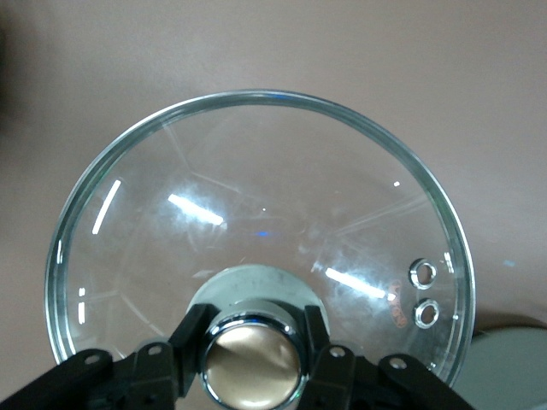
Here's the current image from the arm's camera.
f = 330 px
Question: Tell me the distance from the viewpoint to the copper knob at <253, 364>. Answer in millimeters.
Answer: 128

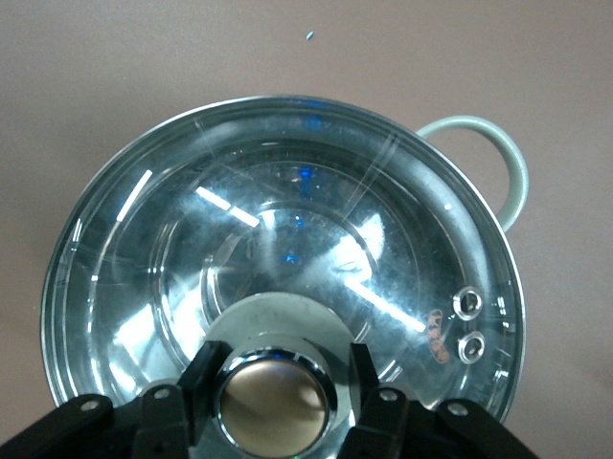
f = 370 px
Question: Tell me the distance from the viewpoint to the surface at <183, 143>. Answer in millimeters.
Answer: 174

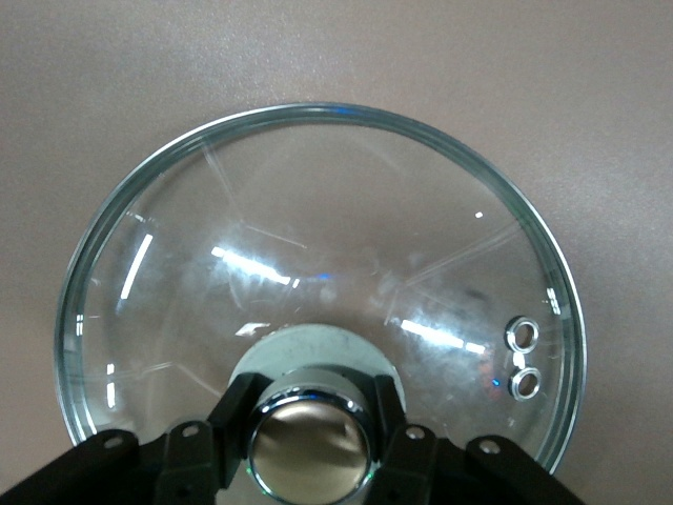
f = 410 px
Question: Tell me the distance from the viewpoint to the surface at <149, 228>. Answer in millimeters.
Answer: 179

